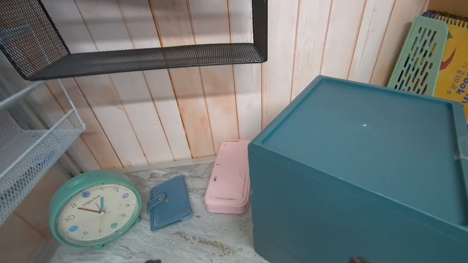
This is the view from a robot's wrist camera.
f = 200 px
> How far away does the mint-green clock sit from the point where this was shot?
1) 52.7 centimeters 2) 32.6 centimeters 3) 137.6 centimeters 4) 85.1 centimeters
2)
> Judging from the image, how far is the mint-green clock at (95, 206) from the pink case at (227, 195)?
1) 51.2 centimeters 2) 33.7 centimeters 3) 22.1 centimeters
3)
> will need to grip the blue wallet, how wide is it
1) 18.4 centimeters 2) 8.2 centimeters 3) 12.3 centimeters
2)
